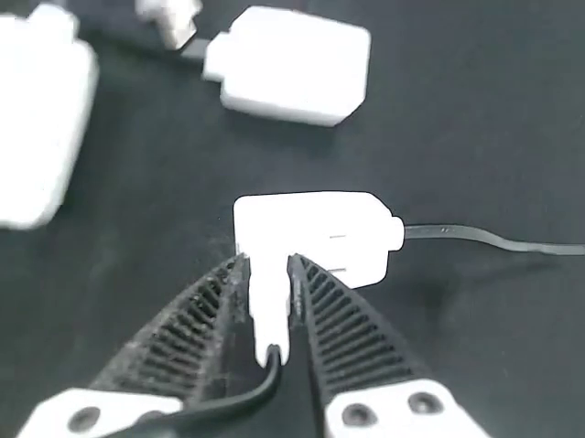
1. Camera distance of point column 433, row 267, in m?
approximately 0.196 m
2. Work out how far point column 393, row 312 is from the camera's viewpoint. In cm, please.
approximately 19.1 cm
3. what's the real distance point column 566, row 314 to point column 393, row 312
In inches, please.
approximately 4.2 in
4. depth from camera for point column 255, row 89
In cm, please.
approximately 16.1 cm
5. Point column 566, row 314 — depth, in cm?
approximately 22.1 cm
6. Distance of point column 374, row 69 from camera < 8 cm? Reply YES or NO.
NO
